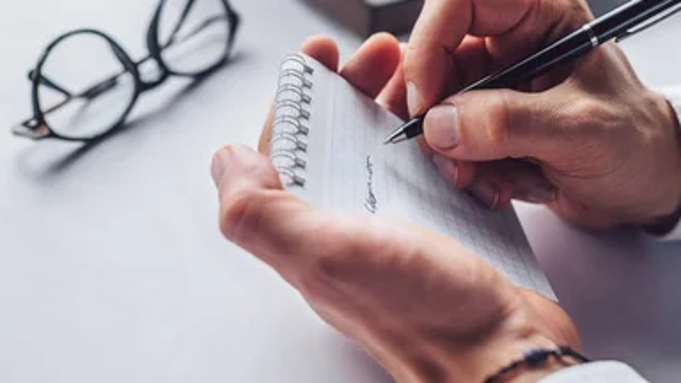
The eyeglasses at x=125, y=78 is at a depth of 67.5 cm.
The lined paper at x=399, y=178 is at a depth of 57.1 cm.
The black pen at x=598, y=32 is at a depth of 58.3 cm.
